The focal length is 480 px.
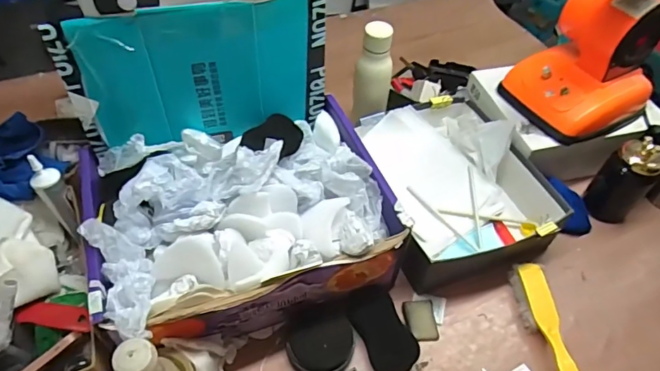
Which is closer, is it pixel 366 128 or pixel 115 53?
pixel 115 53

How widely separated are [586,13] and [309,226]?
1.841 feet

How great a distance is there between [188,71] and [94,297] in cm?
31.5

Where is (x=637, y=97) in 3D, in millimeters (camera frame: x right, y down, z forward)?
(528, -151, 819)

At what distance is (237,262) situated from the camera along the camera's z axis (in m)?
0.590

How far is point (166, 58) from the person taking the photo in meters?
0.636

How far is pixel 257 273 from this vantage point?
584mm

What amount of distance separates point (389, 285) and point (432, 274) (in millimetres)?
99

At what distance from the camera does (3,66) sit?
7.225ft

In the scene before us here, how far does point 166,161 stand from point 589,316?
65.6 centimetres

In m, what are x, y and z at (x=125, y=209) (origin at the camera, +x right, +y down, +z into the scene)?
(-0.267, 0.031, 0.623)

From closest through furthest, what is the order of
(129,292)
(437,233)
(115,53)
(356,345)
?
(129,292), (115,53), (356,345), (437,233)

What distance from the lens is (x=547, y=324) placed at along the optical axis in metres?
0.672

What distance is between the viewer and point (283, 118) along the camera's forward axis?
75.3 centimetres

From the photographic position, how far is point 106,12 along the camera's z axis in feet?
1.881

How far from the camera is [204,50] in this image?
64.1 cm

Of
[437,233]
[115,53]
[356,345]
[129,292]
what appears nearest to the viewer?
[129,292]

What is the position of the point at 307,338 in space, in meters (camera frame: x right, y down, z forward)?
(-0.031, 0.206, 0.642)

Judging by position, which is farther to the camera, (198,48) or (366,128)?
(366,128)

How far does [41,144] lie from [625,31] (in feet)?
2.915

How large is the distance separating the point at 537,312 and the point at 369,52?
1.585 feet

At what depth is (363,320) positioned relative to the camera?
0.689 meters
